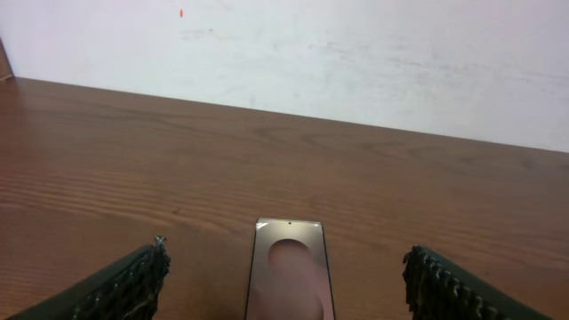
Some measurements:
For the arm to point straight at the phone, its up/down shift in the gripper's own frame is fifteen centimetres down.
Along the gripper's pointing direction, the phone lies ahead of the fingertips by eleven centimetres.
